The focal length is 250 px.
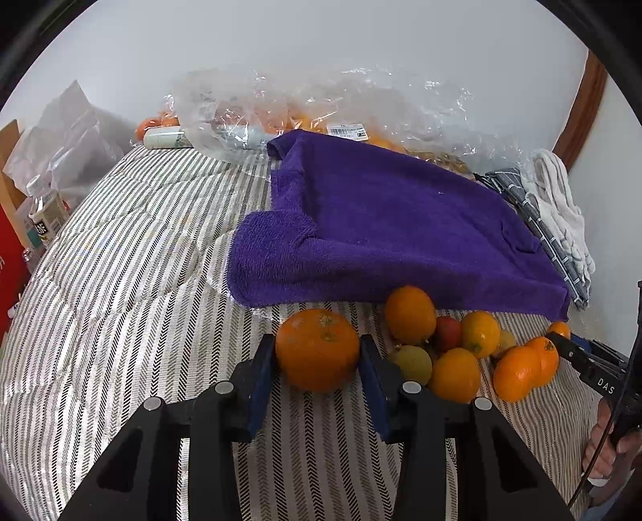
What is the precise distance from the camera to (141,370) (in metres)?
0.10

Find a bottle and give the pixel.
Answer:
(44, 216)

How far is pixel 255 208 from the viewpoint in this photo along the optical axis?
198 mm

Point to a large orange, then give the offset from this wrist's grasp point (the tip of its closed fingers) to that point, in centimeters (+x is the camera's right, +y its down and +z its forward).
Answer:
(317,348), offset (0.0, -0.6, -3.2)

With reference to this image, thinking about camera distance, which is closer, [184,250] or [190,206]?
[184,250]

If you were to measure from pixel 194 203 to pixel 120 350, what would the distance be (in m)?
0.14

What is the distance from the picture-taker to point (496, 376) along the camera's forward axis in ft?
0.41

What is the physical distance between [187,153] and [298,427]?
0.31 metres

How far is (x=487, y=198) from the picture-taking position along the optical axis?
30.4cm

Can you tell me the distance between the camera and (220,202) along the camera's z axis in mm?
196

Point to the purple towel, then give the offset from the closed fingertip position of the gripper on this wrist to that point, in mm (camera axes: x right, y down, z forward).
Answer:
(385,224), offset (62, -83, 84)

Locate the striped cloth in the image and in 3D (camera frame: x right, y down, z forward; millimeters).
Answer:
[120,280], at (-131, 2, 126)

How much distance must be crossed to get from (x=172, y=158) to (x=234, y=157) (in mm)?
79

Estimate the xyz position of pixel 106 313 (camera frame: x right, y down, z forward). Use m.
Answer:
(-0.131, 0.023, 0.111)

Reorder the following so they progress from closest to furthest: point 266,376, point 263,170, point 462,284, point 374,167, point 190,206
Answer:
point 266,376 < point 462,284 < point 190,206 < point 263,170 < point 374,167

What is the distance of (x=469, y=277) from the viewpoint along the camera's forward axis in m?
0.15

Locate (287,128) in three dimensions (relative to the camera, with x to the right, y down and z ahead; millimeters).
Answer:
(-37, -185, 266)

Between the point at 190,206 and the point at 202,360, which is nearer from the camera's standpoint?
the point at 202,360

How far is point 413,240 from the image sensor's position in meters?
0.21

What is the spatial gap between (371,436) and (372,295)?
0.08 metres

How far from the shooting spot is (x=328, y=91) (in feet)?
1.01
